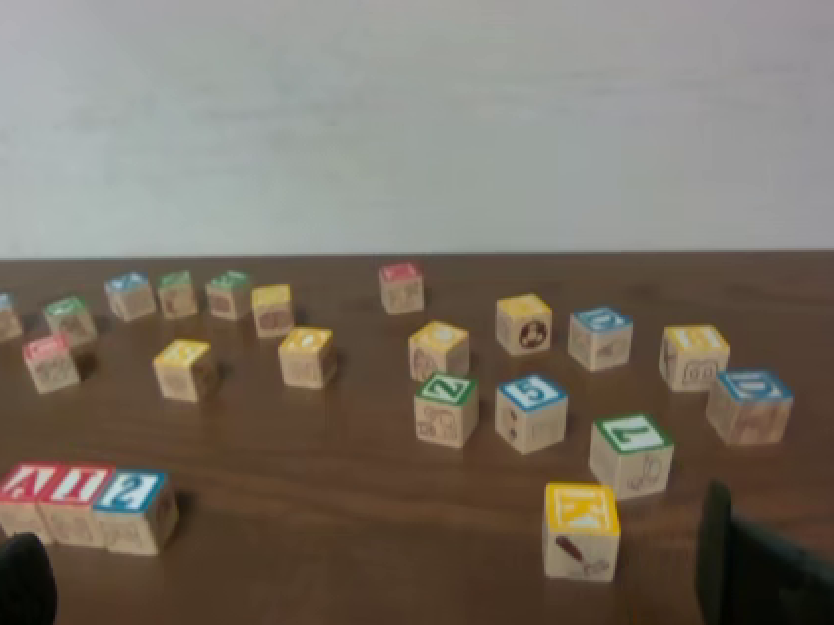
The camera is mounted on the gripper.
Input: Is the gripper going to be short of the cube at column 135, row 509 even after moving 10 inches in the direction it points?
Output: Nope
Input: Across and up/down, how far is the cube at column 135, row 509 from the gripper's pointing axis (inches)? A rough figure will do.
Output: Aligning the claw with the cube at column 135, row 509 in the gripper's own frame takes 4 inches to the left and 5 inches down.
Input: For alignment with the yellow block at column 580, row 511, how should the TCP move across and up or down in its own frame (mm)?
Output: It's 97 millimetres to the right and 113 millimetres down.
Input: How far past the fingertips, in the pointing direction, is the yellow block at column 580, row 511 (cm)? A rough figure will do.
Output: Still 16 centimetres.
